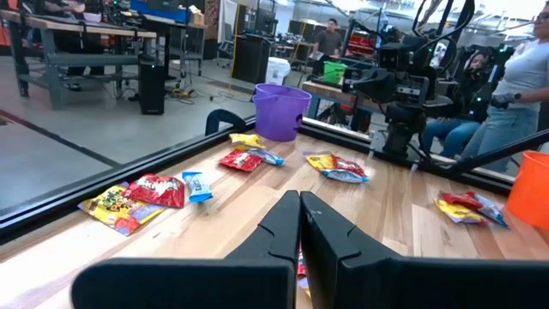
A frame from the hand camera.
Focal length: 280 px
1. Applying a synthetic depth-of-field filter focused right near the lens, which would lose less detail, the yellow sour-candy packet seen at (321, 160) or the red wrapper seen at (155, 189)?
the red wrapper
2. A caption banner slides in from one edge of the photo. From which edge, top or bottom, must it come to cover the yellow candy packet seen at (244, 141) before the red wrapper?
top
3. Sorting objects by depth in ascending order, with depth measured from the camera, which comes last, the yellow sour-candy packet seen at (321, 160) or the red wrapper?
the yellow sour-candy packet
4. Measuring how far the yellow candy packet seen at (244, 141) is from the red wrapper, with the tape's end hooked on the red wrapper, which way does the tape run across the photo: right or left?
right
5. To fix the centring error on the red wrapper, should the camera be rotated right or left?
left
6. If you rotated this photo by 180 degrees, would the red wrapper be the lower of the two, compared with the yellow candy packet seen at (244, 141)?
no
